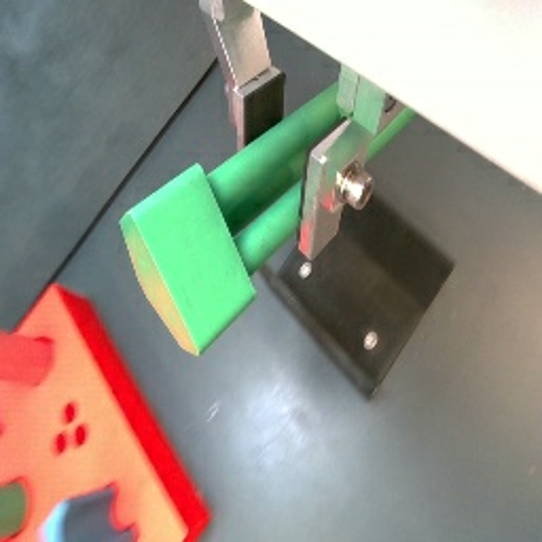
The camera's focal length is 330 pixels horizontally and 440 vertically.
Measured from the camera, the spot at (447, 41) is six centimetres away.
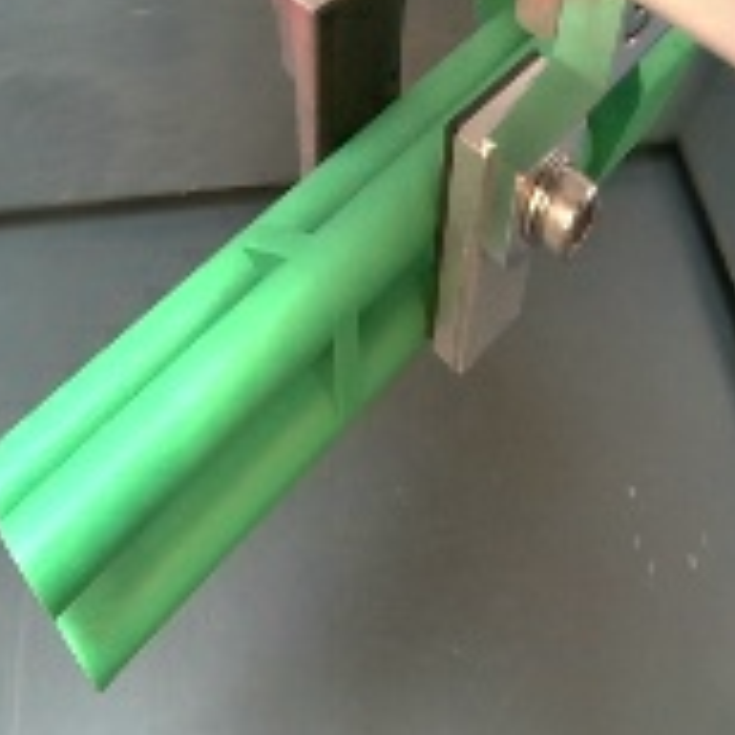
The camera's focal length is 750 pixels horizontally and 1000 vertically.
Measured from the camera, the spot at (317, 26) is thirteen centimetres away.
